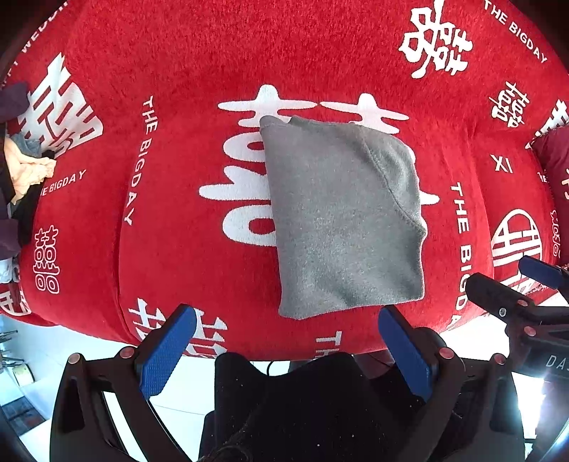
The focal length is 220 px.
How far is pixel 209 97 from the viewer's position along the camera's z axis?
0.349 metres

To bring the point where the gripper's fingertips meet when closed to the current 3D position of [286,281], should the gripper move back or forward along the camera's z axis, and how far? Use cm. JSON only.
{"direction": "forward", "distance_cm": 13.3}

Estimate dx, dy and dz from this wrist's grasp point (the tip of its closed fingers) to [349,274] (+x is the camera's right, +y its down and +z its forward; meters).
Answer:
(0.083, 0.006, 0.133)

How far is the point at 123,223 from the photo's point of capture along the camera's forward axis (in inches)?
13.61

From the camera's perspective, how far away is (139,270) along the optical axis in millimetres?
328

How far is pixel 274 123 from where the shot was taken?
296mm

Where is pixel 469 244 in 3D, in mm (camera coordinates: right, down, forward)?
(354, 3, 306)

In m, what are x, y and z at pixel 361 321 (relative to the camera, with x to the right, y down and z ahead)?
(0.122, 0.125, 0.313)

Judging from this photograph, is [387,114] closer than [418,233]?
No

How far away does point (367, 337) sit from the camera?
317 millimetres

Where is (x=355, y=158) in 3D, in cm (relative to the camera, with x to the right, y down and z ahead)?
(10.2, -12.0, 28.4)

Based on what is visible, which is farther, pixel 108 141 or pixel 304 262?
pixel 108 141

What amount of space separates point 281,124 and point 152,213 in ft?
0.877

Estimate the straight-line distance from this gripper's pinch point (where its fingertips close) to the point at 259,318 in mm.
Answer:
202

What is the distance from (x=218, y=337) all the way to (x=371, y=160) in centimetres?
35.9

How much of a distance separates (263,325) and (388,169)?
0.297m

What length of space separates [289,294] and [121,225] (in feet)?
1.164

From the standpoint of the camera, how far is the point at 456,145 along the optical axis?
0.347 metres

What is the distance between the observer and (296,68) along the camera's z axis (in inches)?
12.19

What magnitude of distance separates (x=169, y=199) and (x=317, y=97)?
1.111 ft

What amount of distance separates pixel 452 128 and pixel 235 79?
50.5cm

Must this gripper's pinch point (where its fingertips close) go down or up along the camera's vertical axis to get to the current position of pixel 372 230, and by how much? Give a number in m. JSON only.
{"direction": "up", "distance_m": 0.050}

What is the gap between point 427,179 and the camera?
1.067ft

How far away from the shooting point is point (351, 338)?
31.9 centimetres
